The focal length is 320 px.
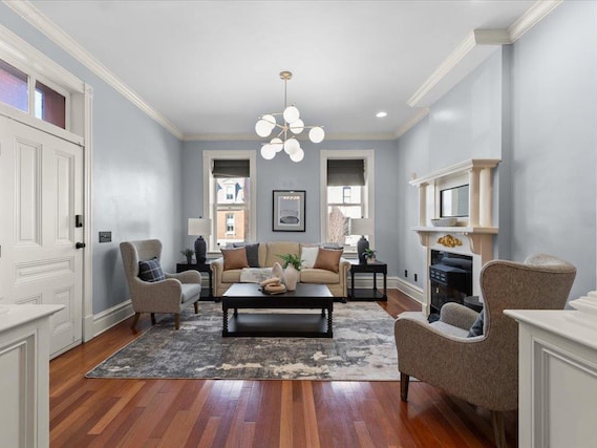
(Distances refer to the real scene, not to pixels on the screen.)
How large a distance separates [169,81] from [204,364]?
303 cm

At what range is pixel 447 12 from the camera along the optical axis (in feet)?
8.33

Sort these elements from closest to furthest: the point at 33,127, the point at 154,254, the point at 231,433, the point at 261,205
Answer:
1. the point at 231,433
2. the point at 33,127
3. the point at 154,254
4. the point at 261,205

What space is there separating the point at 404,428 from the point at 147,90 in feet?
13.8

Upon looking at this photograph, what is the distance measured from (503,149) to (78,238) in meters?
4.00

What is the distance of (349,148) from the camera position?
19.2 ft

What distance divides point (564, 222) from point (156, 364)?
10.7 ft

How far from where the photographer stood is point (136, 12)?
96.3 inches

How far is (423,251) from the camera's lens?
15.6 ft

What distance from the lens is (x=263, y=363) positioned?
2666 millimetres

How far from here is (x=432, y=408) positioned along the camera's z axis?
2.09 meters

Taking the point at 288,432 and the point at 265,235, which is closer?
the point at 288,432

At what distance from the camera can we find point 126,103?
12.7 ft

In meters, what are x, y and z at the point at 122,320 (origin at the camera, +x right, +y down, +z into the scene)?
(-2.11, 1.15, 3.78)

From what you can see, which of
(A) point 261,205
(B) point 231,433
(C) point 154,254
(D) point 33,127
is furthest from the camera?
(A) point 261,205

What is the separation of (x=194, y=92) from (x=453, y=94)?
9.97ft

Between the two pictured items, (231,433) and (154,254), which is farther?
(154,254)

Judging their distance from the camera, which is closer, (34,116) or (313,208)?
(34,116)

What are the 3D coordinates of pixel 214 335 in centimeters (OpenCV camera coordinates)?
(-88, 116, 333)

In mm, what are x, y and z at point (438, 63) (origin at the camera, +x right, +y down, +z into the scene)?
(1416, -1635, 3327)

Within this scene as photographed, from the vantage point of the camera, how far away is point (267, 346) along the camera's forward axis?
9.93 feet

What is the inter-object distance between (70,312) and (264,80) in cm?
308

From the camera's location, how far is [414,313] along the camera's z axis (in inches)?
169
